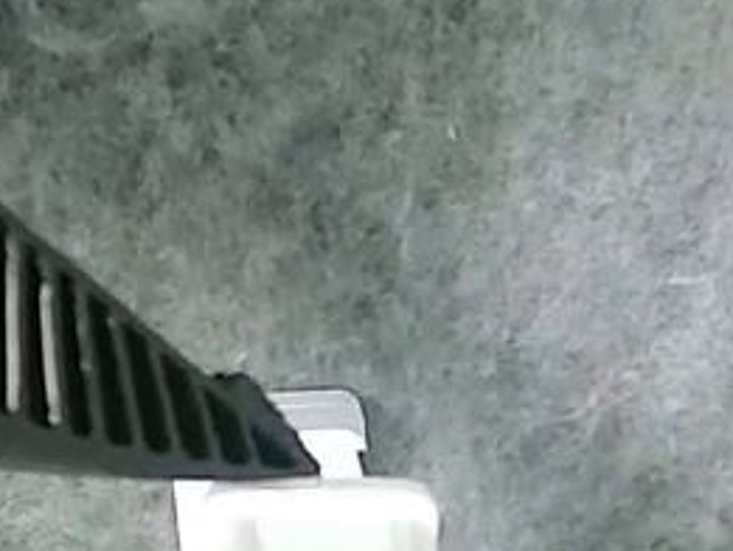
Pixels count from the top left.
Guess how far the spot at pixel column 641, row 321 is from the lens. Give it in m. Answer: Estimated at 0.205m.
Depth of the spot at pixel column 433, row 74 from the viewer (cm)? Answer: It's 19.2cm away.
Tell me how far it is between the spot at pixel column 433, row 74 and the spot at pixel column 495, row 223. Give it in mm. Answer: Estimated: 25mm.
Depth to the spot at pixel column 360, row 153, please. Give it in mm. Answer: It's about 195mm away.
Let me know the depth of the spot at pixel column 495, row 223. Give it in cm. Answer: It's 19.9cm away.
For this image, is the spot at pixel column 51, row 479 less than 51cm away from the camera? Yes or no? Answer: Yes.
